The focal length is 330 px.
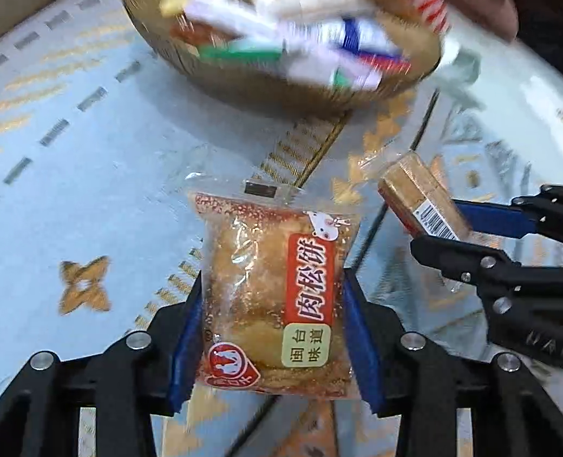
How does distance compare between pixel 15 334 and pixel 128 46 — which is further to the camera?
pixel 128 46

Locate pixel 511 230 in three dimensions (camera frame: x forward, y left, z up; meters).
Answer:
(0.180, -0.149, -0.005)

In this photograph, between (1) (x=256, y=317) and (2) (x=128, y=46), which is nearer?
(1) (x=256, y=317)

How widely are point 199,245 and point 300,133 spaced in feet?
0.362

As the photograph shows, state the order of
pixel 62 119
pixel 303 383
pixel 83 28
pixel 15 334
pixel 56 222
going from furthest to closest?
1. pixel 83 28
2. pixel 62 119
3. pixel 56 222
4. pixel 15 334
5. pixel 303 383

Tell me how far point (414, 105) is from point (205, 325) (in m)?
0.265

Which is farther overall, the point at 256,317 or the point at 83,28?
the point at 83,28

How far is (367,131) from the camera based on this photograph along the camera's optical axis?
250mm

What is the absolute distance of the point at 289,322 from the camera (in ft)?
0.363

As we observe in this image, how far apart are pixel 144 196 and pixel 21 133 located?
0.398ft

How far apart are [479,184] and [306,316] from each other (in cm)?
23.4

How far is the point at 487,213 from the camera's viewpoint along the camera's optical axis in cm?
18.5

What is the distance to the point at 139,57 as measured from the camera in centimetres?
23.6

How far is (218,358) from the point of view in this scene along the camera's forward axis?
0.353ft

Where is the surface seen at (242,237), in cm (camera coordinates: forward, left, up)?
(12.1, 1.4, -0.3)

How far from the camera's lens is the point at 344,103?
220mm

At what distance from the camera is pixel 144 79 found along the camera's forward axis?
229 mm

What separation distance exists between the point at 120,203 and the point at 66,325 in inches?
3.29

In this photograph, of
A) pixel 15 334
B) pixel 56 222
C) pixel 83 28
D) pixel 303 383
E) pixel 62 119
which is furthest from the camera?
pixel 83 28

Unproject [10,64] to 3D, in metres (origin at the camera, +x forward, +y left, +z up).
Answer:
(0.195, 0.241, 0.139)

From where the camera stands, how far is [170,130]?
0.218 m

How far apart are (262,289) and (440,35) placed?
0.888 feet

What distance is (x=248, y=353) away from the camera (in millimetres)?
108
